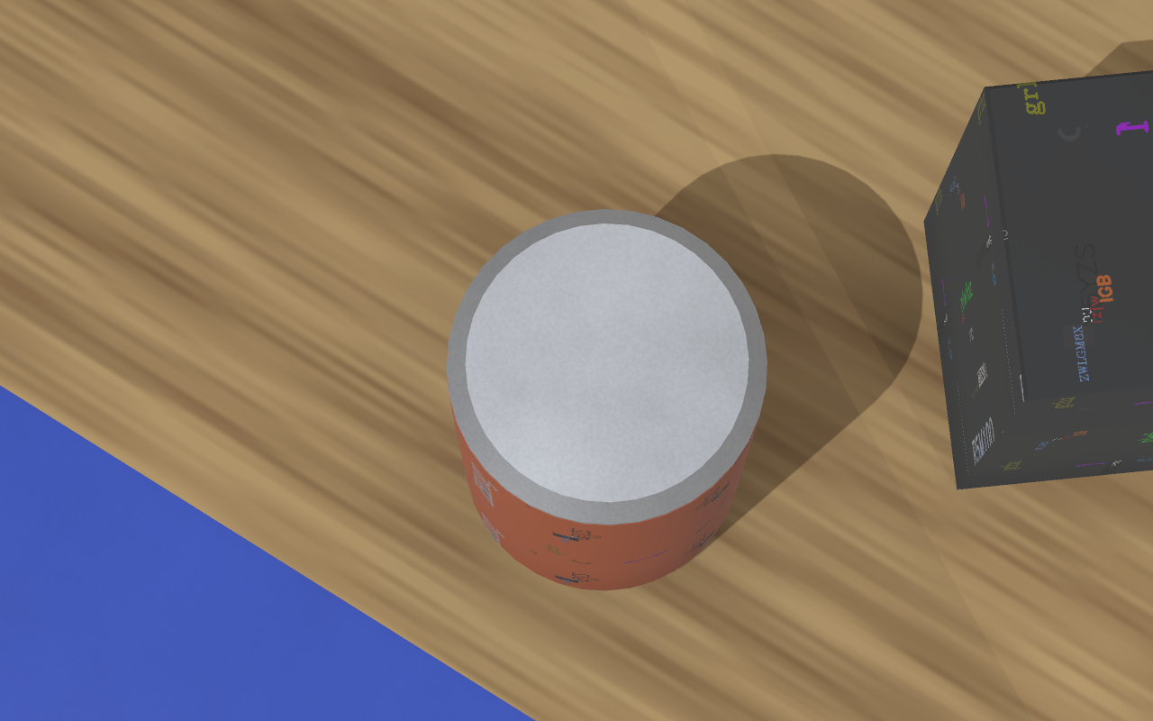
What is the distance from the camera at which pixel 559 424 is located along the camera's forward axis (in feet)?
2.211

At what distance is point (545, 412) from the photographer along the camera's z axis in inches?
26.55

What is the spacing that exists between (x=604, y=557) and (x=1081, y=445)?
0.365 feet

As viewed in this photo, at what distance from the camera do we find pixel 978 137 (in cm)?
70.1

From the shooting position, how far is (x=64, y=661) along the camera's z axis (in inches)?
31.01

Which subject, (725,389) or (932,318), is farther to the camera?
(932,318)

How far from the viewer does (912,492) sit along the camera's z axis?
0.795 m

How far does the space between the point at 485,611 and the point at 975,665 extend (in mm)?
117

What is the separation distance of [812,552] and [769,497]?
0.017 m

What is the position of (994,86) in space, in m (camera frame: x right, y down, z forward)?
(0.086, -0.057, 0.686)

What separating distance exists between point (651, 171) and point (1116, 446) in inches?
5.38

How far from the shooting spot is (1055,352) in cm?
67.5

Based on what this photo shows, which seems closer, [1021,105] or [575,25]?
[1021,105]

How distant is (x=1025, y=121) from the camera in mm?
684

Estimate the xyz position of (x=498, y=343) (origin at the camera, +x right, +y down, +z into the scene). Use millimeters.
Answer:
(-16, -3, 677)

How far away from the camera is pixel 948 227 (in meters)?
0.762
